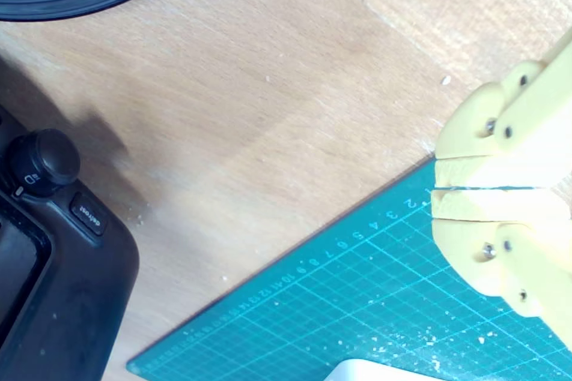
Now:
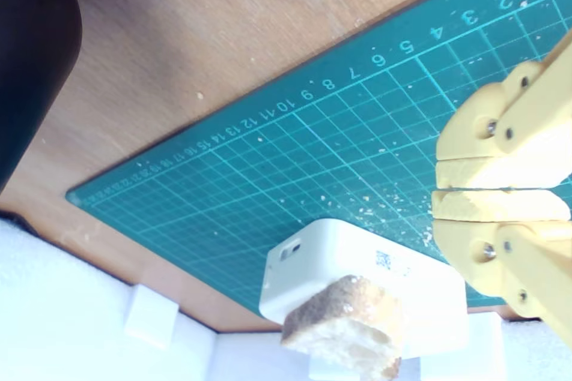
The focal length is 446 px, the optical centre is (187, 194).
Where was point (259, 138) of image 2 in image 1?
[275, 303]
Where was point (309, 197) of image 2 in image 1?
[329, 343]
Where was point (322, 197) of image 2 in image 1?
[340, 342]
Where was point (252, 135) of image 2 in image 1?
[269, 301]
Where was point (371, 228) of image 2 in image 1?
[389, 362]
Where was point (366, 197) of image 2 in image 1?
[374, 338]
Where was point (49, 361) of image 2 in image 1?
out of view
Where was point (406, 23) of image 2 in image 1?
[351, 222]
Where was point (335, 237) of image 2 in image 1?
[359, 375]
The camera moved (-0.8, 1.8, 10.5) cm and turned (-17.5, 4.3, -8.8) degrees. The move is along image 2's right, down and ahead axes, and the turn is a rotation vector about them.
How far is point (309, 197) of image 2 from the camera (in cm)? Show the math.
In image 1: (329, 343)
Lens distortion: small
Without the rotation = (329, 343) rotated by (17.5, -4.3, 8.8) degrees = (273, 216)
Parallax in x = 273 − 309 = -36 px
Pixels from centre = 273 − 187 = 86 px
Depth = (focal length × move right − pixels from centre × move ahead) / parallax = (446 × (-0.8) − 86 × 10.5) / (-36) = (-356.8 − 903) / (-36) = -1259.8 / (-36) = 35.0 cm
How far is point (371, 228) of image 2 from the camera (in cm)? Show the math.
In image 1: (389, 362)
Lens distortion: small
Without the rotation = (389, 362) rotated by (17.5, -4.3, 8.8) degrees = (322, 240)
Parallax in x = 322 − 371 = -49 px
Pixels from centre = 322 − 187 = 135 px
Depth = (focal length × move right − pixels from centre × move ahead) / parallax = (446 × (-0.8) − 135 × 10.5) / (-49) = (-356.8 − 1417.5) / (-49) = -1774.3 / (-49) = 36.2 cm
